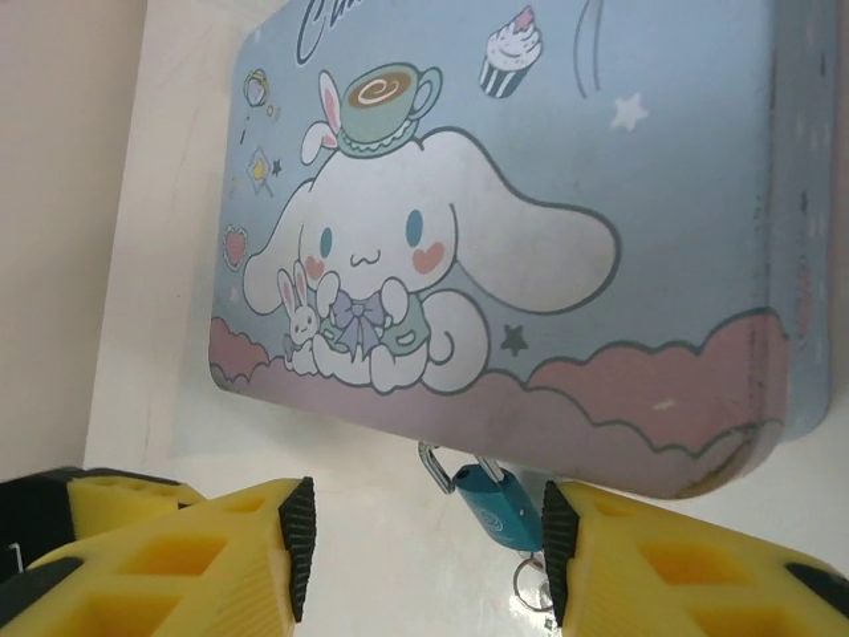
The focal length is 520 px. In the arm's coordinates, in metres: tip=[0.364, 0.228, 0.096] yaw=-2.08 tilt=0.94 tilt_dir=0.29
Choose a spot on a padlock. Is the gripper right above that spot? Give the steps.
Padlock: pixel (491, 490)
Spot straight below the gripper: (465, 497)
Gap right in the image ~ -0.027 m (measured in the arm's xy plane; from this camera angle, the point appears right of the landing spot)
Gap up in the image ~ -0.007 m
Image right, in the arm's axes = (cos(yaw), sin(yaw)) = (cos(-2.08), sin(-2.08)) = (-0.487, -0.873)
Image up, in the arm's axes = (-sin(yaw), cos(yaw)) = (0.873, -0.487)
Move = gap right * image right + gap up * image up = -0.027 * (-0.487, -0.873) + (-0.007) * (0.873, -0.487) = (0.007, 0.027) m
Goal = tip + move = (0.364, 0.228) + (0.007, 0.027) = (0.371, 0.255) m
Length of the move = sqrt(0.007**2 + 0.027**2) = 0.028 m
Lined up (within 0.02 m)? 0.028 >= 0.02, so no
